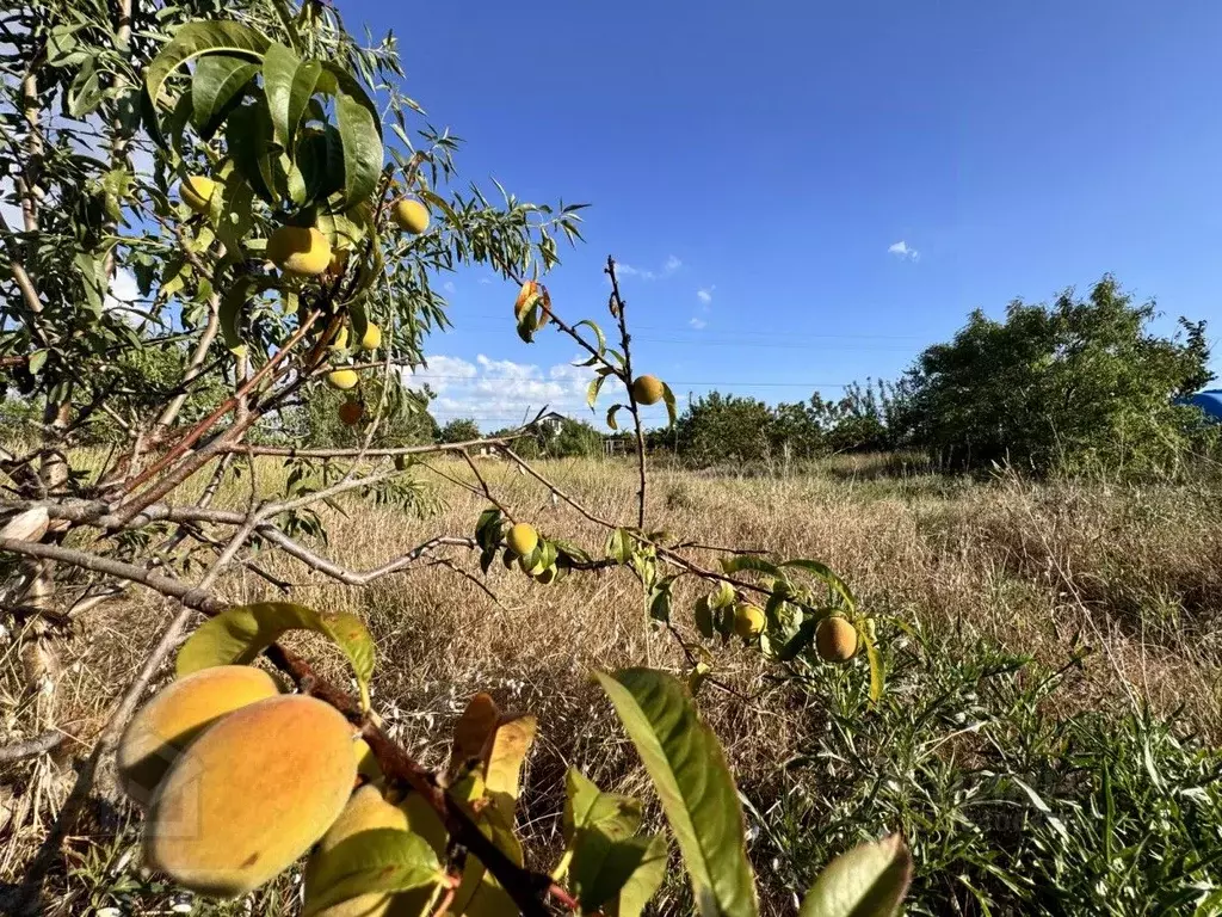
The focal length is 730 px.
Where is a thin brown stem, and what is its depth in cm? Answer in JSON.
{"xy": [628, 383], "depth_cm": 109.4}
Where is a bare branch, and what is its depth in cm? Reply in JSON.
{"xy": [377, 453], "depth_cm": 97.4}
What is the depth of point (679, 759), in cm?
38.3
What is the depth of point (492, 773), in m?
0.469
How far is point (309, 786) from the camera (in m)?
0.417
